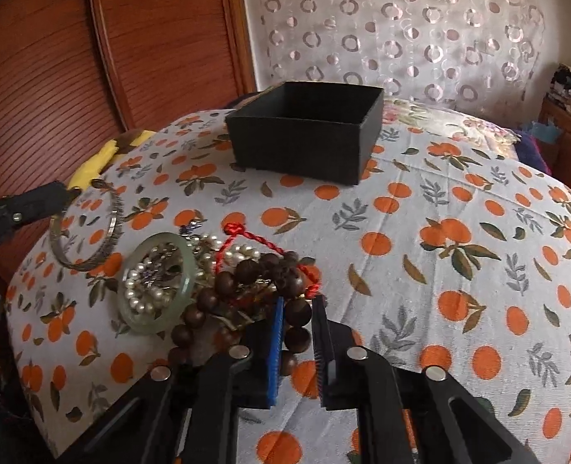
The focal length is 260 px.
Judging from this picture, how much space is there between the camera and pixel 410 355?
0.369 ft

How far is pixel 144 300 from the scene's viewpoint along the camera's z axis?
6.00 inches

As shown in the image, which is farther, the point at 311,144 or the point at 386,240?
the point at 311,144

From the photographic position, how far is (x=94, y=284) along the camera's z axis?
0.576 feet

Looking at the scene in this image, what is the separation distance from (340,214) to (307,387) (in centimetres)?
12.5

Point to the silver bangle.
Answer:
(86, 230)

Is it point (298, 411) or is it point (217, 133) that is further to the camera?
point (217, 133)

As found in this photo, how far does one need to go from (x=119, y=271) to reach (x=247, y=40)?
2.377 m

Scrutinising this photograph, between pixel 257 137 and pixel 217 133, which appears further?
pixel 217 133

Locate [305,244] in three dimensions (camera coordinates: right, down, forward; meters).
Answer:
(0.014, 0.008, 0.176)

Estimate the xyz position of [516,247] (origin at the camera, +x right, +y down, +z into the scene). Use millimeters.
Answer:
(185, 11, 142)

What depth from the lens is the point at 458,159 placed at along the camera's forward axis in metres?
0.230

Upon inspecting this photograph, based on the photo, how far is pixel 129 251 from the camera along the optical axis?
19.7 centimetres

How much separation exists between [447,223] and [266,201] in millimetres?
149

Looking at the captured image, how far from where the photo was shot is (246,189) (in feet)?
0.758

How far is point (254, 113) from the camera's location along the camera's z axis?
256 mm

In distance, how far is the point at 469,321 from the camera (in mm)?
116

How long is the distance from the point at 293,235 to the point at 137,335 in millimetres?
132
